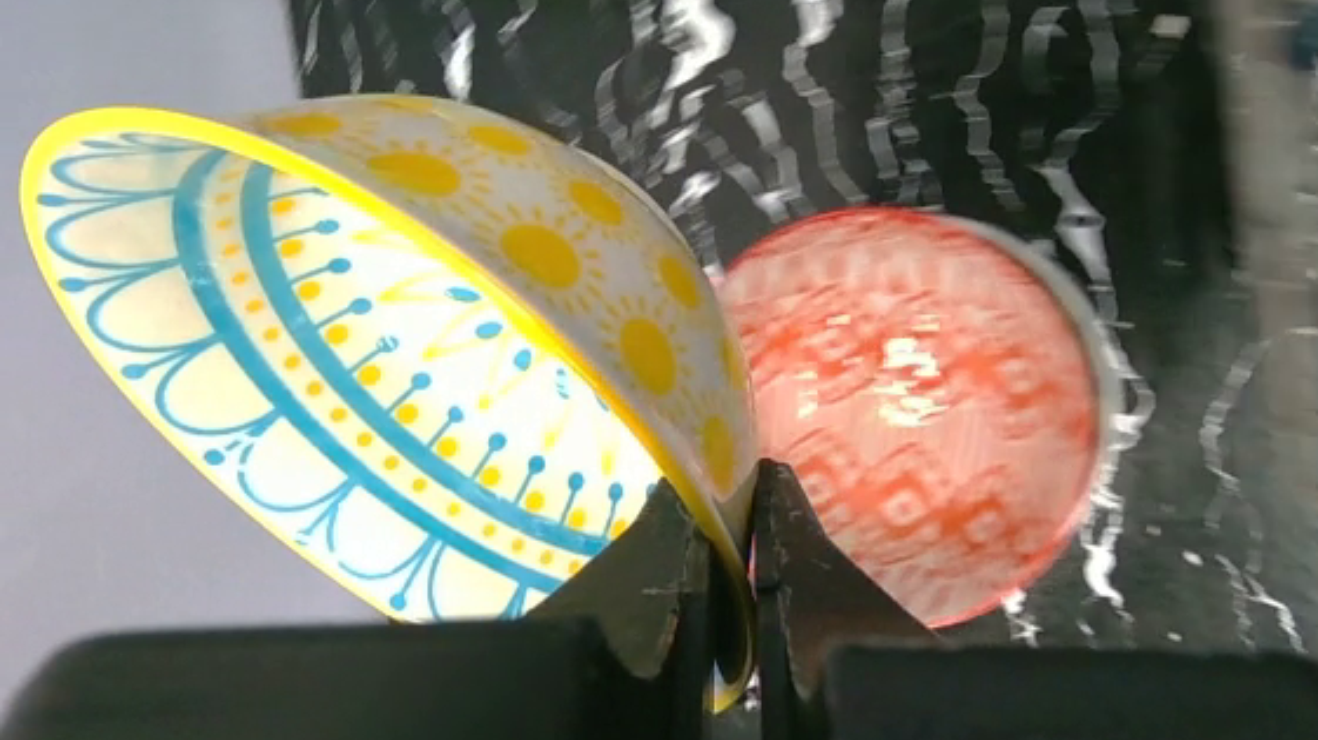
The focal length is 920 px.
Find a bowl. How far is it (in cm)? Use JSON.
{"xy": [435, 346], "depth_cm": 17.8}
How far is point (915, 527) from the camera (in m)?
0.26
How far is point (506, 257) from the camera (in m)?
0.10
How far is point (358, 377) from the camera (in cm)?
17.7
